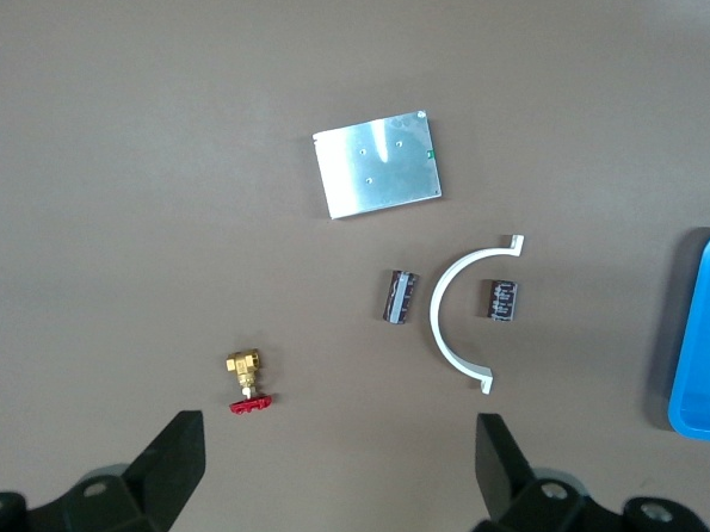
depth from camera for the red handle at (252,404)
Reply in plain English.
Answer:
The z-distance from the camera to the red handle at (252,404) is 0.583 metres.
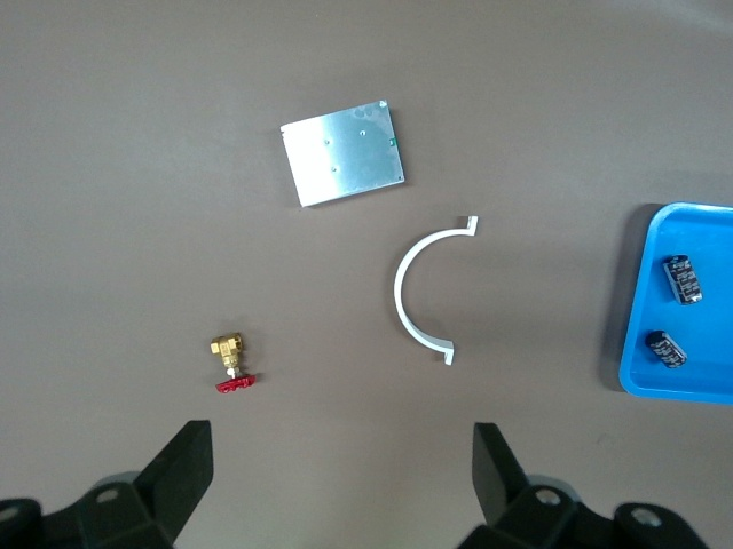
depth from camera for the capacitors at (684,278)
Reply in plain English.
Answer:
The z-distance from the camera to the capacitors at (684,278) is 0.574 metres.
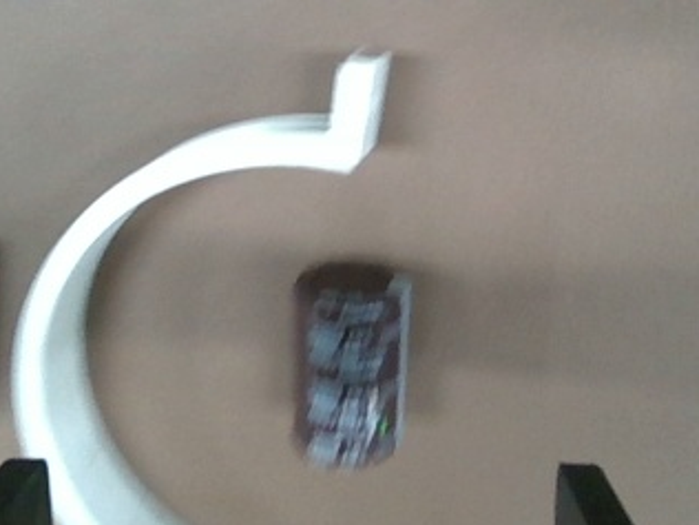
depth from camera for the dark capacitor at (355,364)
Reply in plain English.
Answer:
The z-distance from the camera to the dark capacitor at (355,364) is 0.226 metres.
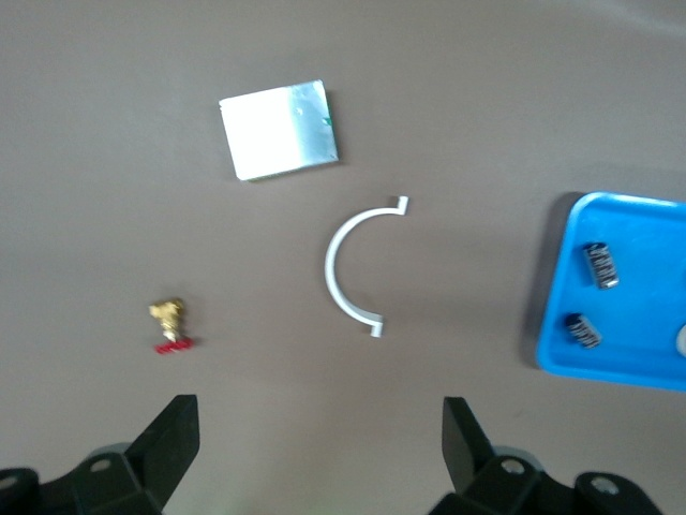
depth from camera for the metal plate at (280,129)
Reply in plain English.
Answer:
The z-distance from the camera to the metal plate at (280,129) is 0.522 metres.
